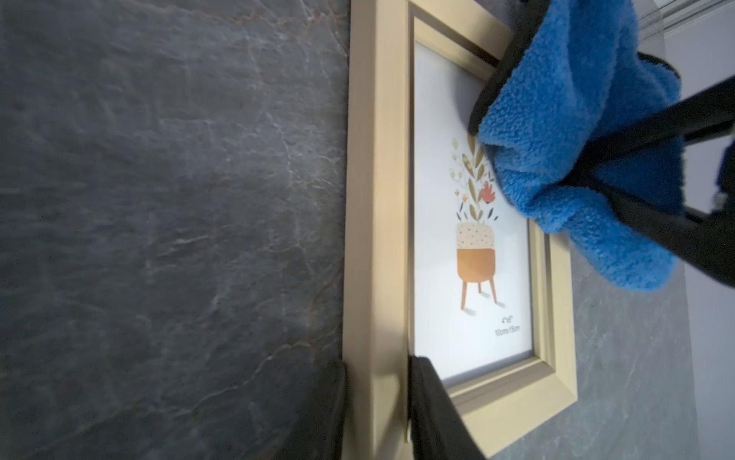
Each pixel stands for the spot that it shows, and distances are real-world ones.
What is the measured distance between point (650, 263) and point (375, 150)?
13.5 cm

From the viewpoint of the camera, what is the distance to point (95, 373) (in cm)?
6.5

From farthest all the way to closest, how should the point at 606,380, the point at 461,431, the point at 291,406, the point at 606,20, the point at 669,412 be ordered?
1. the point at 669,412
2. the point at 606,380
3. the point at 606,20
4. the point at 291,406
5. the point at 461,431

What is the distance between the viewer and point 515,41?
0.110 meters

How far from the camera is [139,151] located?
0.072 metres

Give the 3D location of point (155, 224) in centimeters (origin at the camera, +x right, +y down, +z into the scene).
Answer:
(-6.0, -0.1, 7.2)

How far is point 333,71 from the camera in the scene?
0.101 m

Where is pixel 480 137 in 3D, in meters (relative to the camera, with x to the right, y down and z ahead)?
(0.054, -0.040, 0.122)

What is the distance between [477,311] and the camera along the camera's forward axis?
0.127 meters

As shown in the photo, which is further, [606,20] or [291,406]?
[606,20]

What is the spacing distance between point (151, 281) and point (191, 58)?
6.4 centimetres

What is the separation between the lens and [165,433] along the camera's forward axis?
70mm

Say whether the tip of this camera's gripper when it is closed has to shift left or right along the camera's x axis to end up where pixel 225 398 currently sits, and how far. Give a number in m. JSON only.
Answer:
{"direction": "left", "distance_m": 0.043}

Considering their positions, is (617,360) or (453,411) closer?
(453,411)

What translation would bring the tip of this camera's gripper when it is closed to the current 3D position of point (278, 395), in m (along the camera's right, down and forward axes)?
(-0.029, 0.001, -0.011)

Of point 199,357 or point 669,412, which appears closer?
point 199,357

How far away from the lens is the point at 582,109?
11.3 cm

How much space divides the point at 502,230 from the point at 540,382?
0.079 metres

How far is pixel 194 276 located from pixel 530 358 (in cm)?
17.0

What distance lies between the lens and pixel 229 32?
0.085 meters

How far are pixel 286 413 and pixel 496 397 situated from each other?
3.82 inches

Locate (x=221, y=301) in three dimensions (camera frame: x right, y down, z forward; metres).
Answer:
(-0.045, 0.021, 0.079)

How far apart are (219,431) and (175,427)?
0.012 metres

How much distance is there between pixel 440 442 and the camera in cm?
6.0

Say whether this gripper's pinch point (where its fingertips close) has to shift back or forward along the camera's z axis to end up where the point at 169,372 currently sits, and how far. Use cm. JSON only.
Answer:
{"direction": "back", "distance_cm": 2.3}

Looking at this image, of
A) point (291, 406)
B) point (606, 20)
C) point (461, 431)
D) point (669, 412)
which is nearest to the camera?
point (461, 431)

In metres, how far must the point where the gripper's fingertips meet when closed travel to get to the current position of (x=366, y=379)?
0.016
